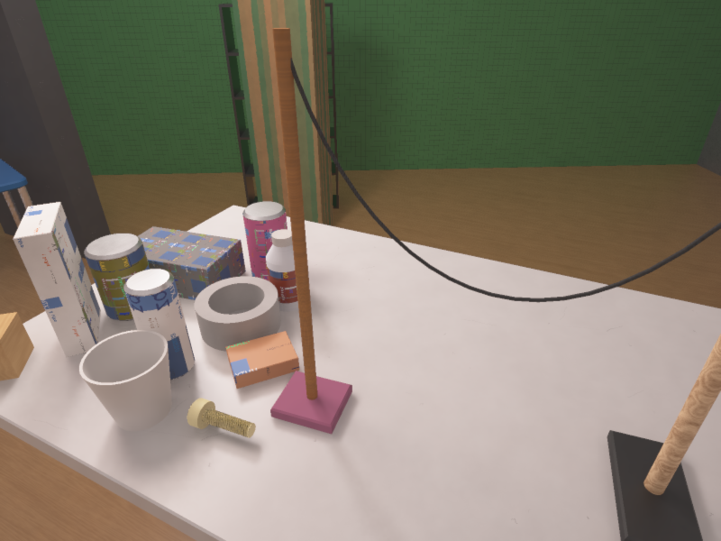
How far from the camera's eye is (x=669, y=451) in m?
0.396

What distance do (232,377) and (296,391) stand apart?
0.094 meters

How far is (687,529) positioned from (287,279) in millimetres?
514

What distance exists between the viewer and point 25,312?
1810 mm

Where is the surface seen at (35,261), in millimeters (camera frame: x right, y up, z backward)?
(-378, 11, -534)

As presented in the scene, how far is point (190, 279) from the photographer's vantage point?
695 millimetres

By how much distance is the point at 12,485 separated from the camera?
1.177m

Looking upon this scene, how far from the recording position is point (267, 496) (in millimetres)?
439

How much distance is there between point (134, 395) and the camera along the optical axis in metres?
0.469

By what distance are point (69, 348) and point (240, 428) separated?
28.8cm

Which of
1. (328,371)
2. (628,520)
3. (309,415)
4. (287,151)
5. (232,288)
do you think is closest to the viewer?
(287,151)

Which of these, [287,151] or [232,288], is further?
[232,288]

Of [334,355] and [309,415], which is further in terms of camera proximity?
[334,355]

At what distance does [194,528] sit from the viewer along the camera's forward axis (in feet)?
1.375

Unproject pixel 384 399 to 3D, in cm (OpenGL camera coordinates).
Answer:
(2.8, -15.2, -54.1)

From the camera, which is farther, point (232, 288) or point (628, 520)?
point (232, 288)

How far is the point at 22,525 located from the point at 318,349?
1011 mm

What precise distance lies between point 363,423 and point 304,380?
88mm

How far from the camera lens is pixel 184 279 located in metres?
0.699

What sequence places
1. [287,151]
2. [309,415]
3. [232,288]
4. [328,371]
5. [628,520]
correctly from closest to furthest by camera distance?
1. [287,151]
2. [628,520]
3. [309,415]
4. [328,371]
5. [232,288]

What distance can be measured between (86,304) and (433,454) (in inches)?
19.08

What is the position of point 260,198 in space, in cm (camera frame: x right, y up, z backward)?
(-52.8, 37.7, -241.6)

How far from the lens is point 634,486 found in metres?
0.429
